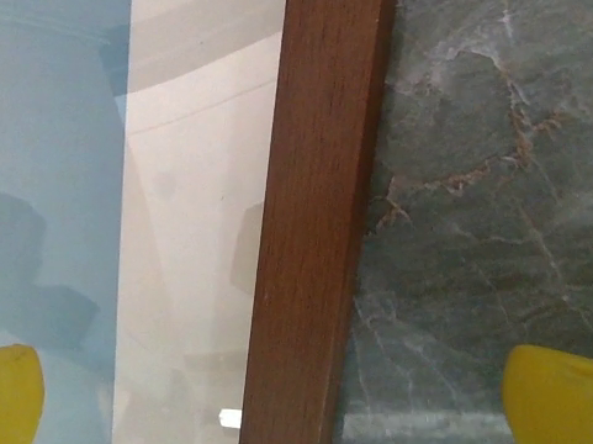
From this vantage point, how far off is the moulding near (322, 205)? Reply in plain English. That's 115 mm.
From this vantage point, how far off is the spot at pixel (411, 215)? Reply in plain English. That's 117 mm.
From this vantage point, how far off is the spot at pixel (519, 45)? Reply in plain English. That's 102 mm.
